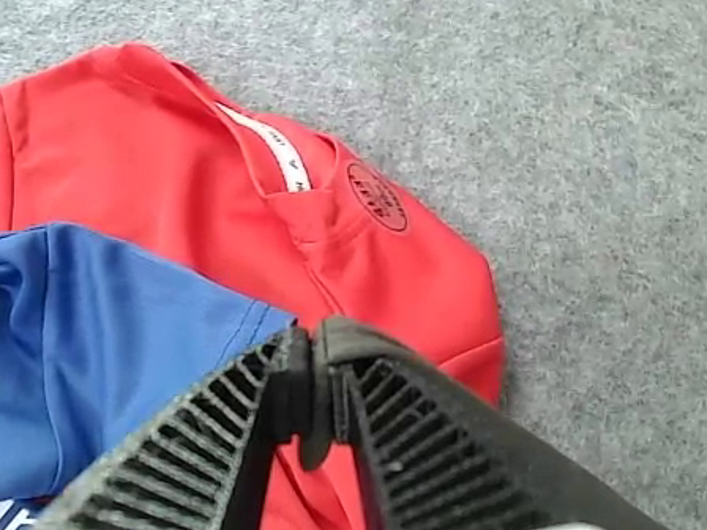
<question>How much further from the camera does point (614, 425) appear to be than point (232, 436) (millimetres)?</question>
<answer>approx. 166mm</answer>
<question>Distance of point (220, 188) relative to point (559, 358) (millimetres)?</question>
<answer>approx. 149mm</answer>
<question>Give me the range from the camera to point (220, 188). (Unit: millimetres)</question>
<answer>approx. 285mm</answer>
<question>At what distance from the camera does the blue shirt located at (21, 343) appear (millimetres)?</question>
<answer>approx. 254mm</answer>
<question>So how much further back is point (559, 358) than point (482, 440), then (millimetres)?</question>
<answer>approx. 179mm</answer>
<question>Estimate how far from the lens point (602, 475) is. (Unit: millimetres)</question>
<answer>approx. 267mm</answer>
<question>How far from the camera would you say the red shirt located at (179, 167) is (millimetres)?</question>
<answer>approx. 286mm</answer>
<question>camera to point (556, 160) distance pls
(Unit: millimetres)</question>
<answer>approx. 294mm</answer>
